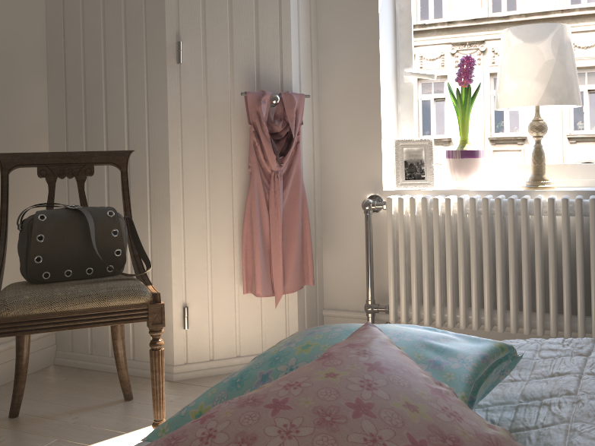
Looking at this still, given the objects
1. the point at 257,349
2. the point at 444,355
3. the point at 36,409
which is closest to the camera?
the point at 444,355

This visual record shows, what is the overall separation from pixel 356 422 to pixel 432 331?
1.29 ft

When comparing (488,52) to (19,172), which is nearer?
(19,172)

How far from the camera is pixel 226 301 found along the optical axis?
271 cm

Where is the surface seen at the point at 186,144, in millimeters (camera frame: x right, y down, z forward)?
(-432, -305, 2595)

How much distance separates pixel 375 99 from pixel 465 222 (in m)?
0.66

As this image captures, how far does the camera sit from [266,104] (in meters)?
2.63

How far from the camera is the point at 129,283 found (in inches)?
82.4

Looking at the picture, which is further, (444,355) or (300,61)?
(300,61)

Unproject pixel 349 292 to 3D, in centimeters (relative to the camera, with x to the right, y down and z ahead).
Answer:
(23, 31, 303)

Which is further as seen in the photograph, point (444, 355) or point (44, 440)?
point (44, 440)

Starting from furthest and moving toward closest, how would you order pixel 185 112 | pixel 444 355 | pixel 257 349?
pixel 257 349 → pixel 185 112 → pixel 444 355

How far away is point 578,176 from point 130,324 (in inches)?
76.5

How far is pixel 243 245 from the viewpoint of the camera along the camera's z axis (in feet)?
8.70

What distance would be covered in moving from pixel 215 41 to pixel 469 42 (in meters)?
1.15

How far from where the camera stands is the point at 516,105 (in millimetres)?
2578

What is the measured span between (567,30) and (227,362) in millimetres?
1870

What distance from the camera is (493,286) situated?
8.83ft

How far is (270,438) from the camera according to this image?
544mm

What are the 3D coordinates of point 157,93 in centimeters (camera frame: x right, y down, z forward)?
(-54, -50, 257)

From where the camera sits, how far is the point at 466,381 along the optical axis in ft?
2.55

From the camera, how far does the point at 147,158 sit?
8.59 feet

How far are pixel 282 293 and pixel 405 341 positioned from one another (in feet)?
6.20
